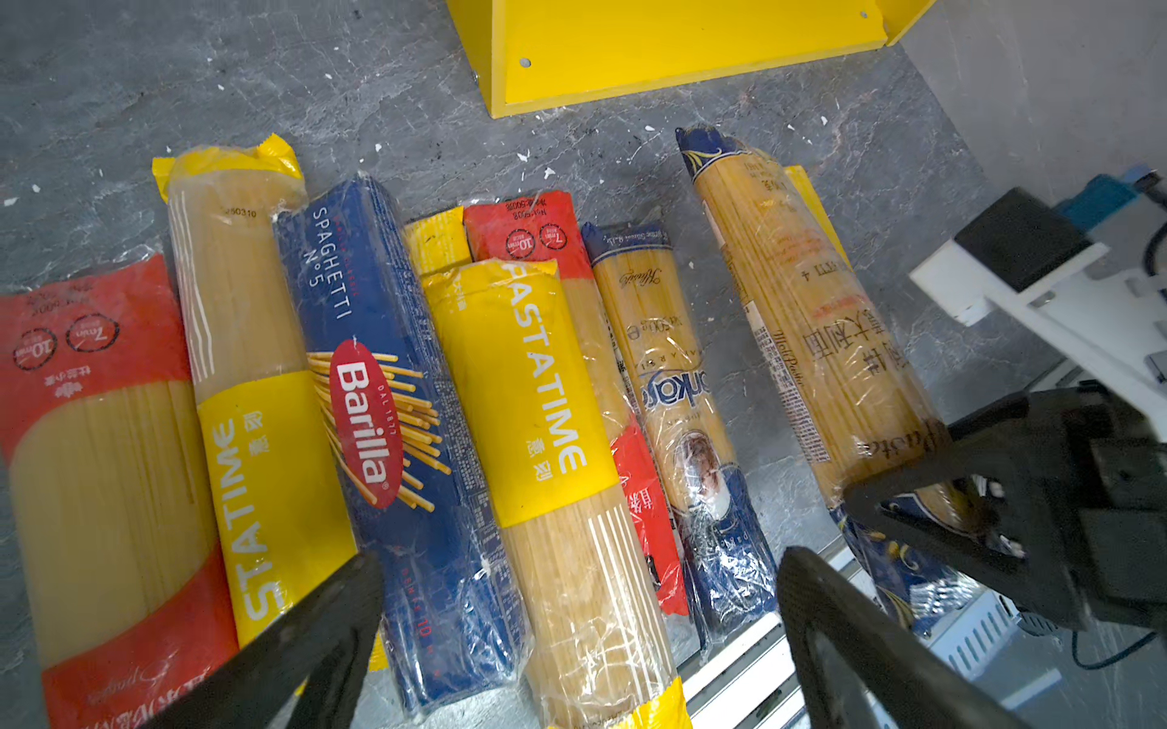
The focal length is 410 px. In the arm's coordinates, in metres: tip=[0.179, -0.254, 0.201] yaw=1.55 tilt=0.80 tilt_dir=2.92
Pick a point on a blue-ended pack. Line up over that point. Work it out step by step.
Blue-ended pack: at (815, 328)
Going straight down, the gripper lands at: (525, 528)
Error right in the image ≈ 0.149 m
Error up in the image ≈ 0.097 m
Image right, in the arm's axes = (cos(yaw), sin(yaw)) = (cos(1.55), sin(1.55)) = (0.021, 1.000)
Image up, in the arm's axes = (-sin(yaw), cos(yaw)) = (-1.000, 0.021)
Move = error right × image right + error up × image up = 0.149 × (0.021, 1.000) + 0.097 × (-1.000, 0.021) = (-0.094, 0.151) m
New position = tip + move = (0.179, -0.254) + (-0.094, 0.151) = (0.085, -0.103) m
Length of the move = √((-0.094)² + 0.151²) = 0.178 m
Lined up before moving (within 0.02 m)? 0.178 ≥ 0.02, so no
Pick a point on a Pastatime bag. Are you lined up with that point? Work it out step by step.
Pastatime bag: at (537, 390)
Going straight down, the gripper lands at: (525, 528)
Error right in the image ≈ 0.003 m
Error up in the image ≈ 0.070 m
Image right, in the arm's axes = (cos(yaw), sin(yaw)) = (cos(1.55), sin(1.55)) = (0.021, 1.000)
Image up, in the arm's axes = (-sin(yaw), cos(yaw)) = (-1.000, 0.021)
Move = error right × image right + error up × image up = 0.003 × (0.021, 1.000) + 0.070 × (-1.000, 0.021) = (-0.070, 0.004) m
New position = tip + move = (0.179, -0.254) + (-0.070, 0.004) = (0.109, -0.250) m
Length of the move = √((-0.070)² + 0.004²) = 0.070 m
Lined up (within 0.02 m)? 0.070 ≥ 0.02, so no
